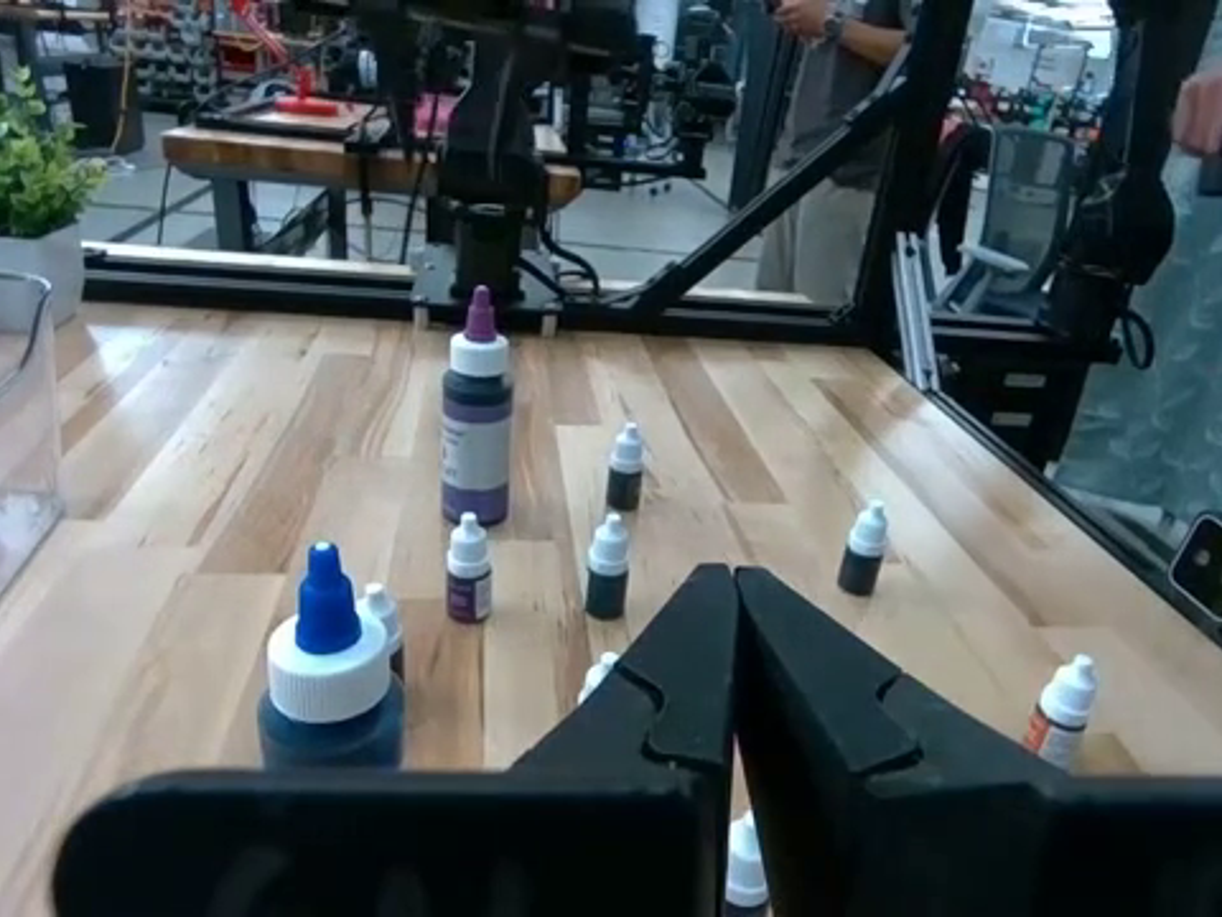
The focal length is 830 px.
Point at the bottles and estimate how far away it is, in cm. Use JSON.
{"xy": [477, 421], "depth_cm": 39.5}
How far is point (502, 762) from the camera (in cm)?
29.2
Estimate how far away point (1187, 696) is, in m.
0.374
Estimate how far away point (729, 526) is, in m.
0.462
